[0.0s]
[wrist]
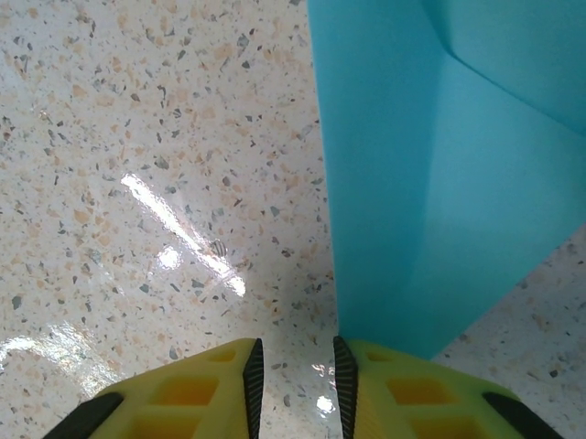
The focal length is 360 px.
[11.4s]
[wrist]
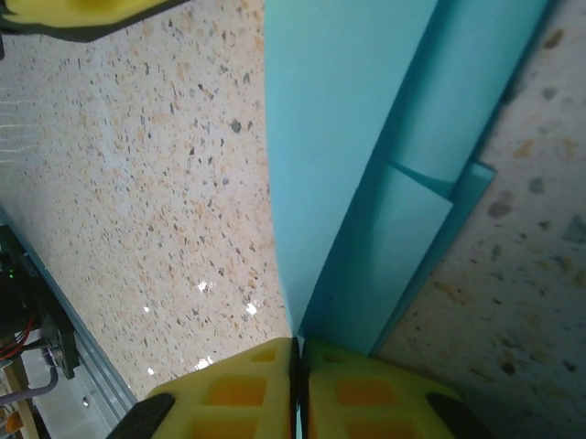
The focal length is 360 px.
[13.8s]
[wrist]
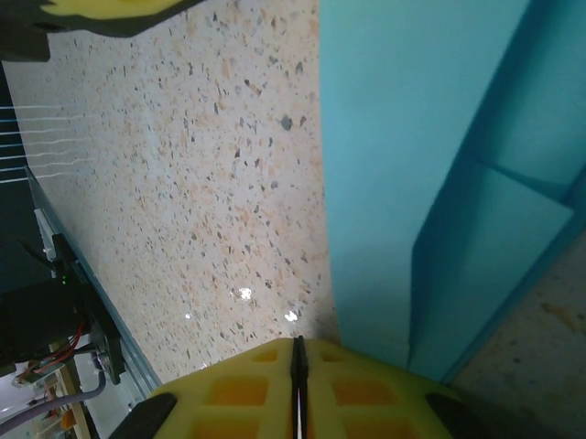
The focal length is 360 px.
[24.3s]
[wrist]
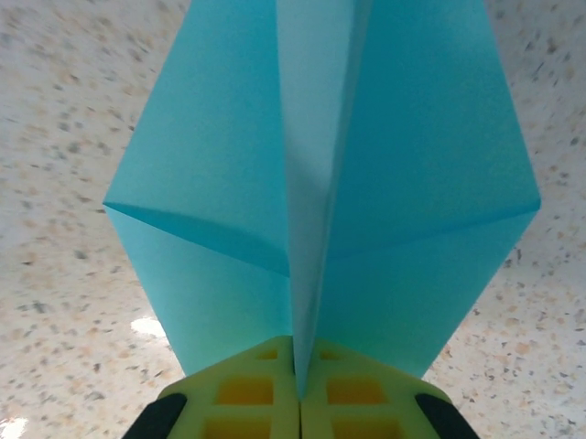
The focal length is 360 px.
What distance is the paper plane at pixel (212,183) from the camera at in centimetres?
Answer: 8.0 cm
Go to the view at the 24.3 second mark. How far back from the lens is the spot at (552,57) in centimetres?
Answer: 9.7 cm
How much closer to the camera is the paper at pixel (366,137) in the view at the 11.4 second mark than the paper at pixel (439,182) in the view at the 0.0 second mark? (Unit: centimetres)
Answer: 2.9 cm
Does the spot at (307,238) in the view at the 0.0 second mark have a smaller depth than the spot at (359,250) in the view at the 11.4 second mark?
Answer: No
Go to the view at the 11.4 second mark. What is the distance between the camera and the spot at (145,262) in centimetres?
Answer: 15.5 cm
